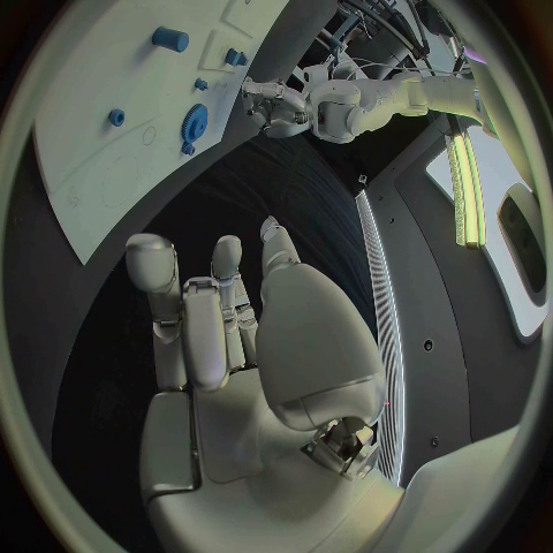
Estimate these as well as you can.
quick check: the spot at column 398, row 266 or the spot at column 362, row 186 closer to cam?
the spot at column 398, row 266
How much distance separates the camera from the spot at column 295, row 142?
about 5.8 ft
How much distance separates the camera from the spot at column 373, row 184?
about 7.7 ft
delta depth the spot at column 342, row 201 vs the spot at column 324, row 243?
about 2.5 ft
Give the depth of the spot at column 369, row 245 relative to the camera.
about 6.7 ft
What's the distance between the spot at column 369, row 245 and the spot at column 342, row 201?
about 2.2 ft
Measure how far the spot at column 324, row 243 and the spot at column 373, row 184 are from each other.
about 6.8 ft
